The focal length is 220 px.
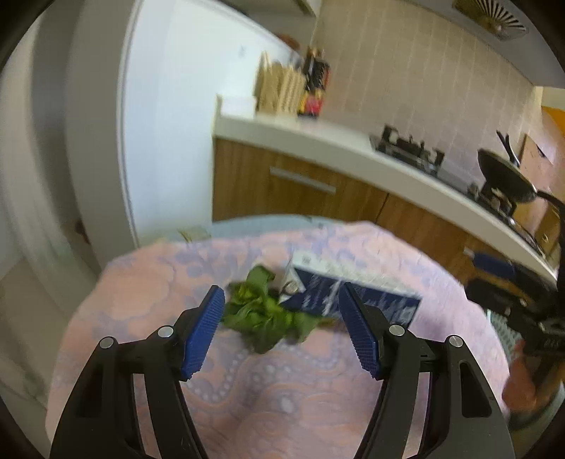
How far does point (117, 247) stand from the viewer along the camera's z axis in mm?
373

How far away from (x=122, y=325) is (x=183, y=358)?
0.14 metres

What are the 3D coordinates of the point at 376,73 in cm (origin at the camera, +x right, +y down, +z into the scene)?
(39.4, -67.0, 65.7)

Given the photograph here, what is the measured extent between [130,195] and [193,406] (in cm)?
30.2

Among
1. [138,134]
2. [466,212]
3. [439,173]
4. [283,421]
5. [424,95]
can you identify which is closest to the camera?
[283,421]

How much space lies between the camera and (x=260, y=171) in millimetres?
456

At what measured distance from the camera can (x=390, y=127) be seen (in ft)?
1.85

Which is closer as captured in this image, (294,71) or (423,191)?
(423,191)

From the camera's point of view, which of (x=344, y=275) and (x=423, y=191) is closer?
(x=344, y=275)

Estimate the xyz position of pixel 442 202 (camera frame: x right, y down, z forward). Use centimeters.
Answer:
(31.2, -6.1, 33.8)

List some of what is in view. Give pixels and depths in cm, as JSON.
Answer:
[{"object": "dark blue drink carton", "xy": [321, 293], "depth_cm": 17.5}]

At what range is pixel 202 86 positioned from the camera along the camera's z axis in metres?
0.32

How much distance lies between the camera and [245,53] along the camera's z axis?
37.3cm

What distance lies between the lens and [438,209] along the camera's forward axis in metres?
0.35

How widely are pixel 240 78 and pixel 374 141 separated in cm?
38.4

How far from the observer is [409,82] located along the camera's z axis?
0.62 metres

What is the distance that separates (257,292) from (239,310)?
21 mm

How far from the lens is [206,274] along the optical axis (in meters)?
0.21
